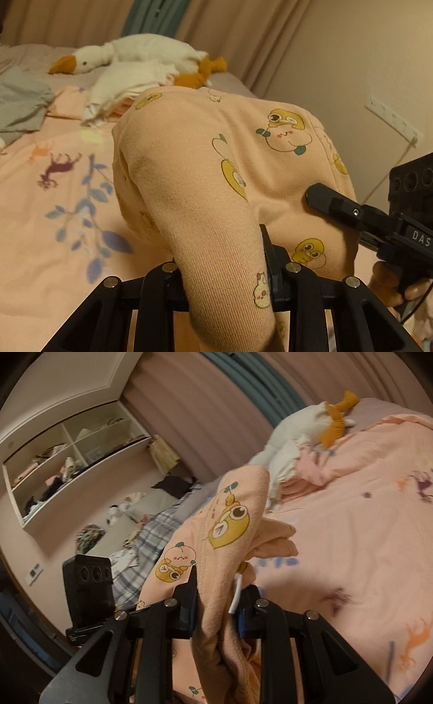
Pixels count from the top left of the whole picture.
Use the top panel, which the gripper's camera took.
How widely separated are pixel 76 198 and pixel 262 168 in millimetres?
330

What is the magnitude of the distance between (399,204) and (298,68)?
5.200 ft

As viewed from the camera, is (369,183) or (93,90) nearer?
(93,90)

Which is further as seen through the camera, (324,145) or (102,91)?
(102,91)

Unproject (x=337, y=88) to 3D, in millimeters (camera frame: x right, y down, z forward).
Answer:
(819, -607, 1094)

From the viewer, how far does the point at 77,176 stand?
0.331 meters

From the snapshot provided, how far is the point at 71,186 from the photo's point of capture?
30.8 cm

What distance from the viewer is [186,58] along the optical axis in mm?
797

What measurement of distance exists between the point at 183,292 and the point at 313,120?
0.158 metres

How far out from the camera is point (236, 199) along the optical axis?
3.34 inches

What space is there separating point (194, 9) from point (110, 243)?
1.373 m

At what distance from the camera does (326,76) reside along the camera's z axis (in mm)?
1157

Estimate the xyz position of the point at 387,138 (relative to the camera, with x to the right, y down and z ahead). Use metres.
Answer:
(0.983, -0.229, 0.828)

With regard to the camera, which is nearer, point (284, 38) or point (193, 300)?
point (193, 300)

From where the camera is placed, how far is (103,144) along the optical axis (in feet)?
1.406

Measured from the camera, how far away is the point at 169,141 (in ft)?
0.314

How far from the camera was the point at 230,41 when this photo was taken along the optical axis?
1.228m
